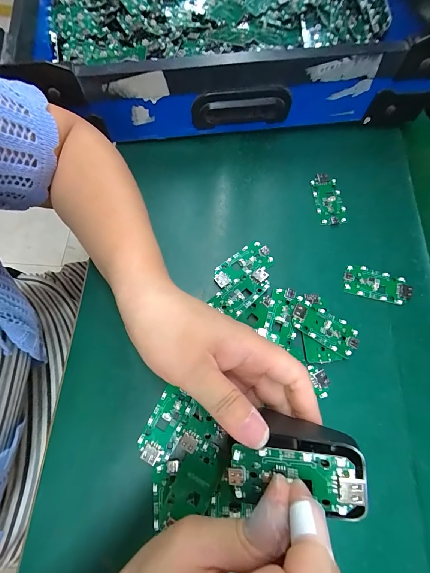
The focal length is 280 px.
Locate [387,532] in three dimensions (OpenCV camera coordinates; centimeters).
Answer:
(13.1, 18.7, 21.0)

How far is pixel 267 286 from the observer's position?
26.2cm

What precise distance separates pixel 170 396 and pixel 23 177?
206 millimetres

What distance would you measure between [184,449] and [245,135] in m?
0.336

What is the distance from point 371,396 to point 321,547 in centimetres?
16.8

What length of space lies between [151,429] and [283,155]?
0.320 metres

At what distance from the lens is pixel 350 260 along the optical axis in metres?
0.286

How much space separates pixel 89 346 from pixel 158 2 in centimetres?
43.6

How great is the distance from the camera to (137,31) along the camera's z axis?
0.338m

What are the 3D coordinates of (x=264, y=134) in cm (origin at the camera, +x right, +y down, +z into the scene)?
(6.0, -18.4, 33.4)

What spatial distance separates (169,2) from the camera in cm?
35.6

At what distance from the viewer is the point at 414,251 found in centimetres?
29.3

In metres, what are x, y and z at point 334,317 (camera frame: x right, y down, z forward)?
(0.112, 0.029, 0.259)

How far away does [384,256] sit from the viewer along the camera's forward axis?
0.950 feet

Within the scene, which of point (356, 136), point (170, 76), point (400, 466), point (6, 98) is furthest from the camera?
point (356, 136)

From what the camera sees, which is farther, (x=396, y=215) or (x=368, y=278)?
(x=396, y=215)

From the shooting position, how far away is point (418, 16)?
14.42 inches

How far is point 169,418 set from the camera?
228 mm

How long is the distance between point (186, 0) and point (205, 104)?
0.197m

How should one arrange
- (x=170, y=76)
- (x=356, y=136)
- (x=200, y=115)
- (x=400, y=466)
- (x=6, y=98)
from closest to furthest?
(x=6, y=98), (x=400, y=466), (x=170, y=76), (x=200, y=115), (x=356, y=136)

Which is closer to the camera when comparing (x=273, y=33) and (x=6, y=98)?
(x=6, y=98)

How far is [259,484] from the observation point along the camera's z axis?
0.477 feet

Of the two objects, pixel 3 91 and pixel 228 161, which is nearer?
pixel 3 91
